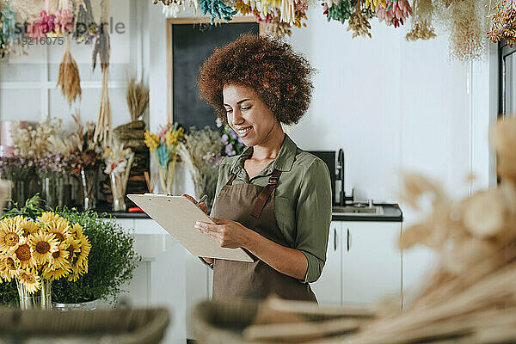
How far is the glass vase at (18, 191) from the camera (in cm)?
463.3
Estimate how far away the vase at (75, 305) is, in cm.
193.5
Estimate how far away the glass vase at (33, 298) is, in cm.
179.6
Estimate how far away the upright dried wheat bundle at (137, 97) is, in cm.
480.9
